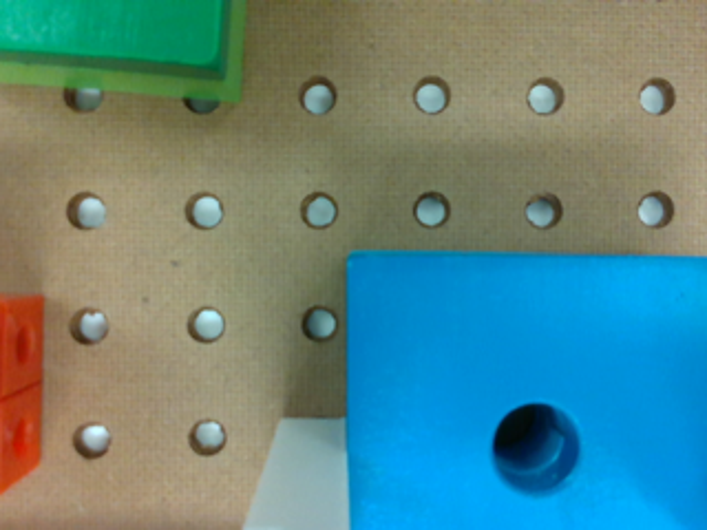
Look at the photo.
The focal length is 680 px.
[request] Along the viewing direction, how far away is the point at (x=60, y=469) (millimeters)? Tell me briefly.
[reply] 152 mm from the camera.
[request] Does the gap between the lens and the point at (x=661, y=142) exceed 80 mm?
[reply] yes
[request] Give the depth of the point at (x=186, y=327) relative to the camera. In millimeters, please. Answer in a sentence.
[reply] It's about 151 mm away.
